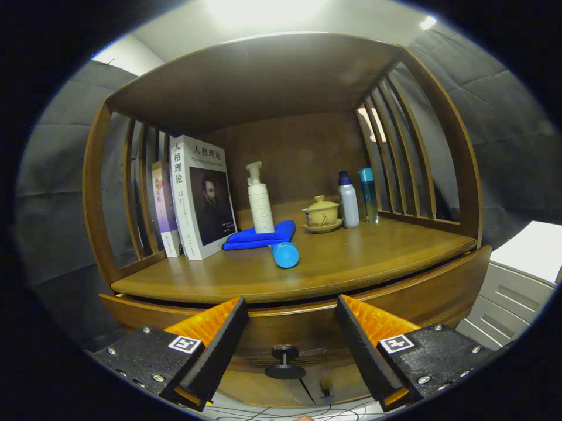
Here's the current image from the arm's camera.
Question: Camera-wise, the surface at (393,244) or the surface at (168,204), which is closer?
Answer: the surface at (393,244)

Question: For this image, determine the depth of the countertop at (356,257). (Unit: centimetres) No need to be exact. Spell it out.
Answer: twenty-one centimetres

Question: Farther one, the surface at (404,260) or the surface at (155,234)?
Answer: the surface at (155,234)

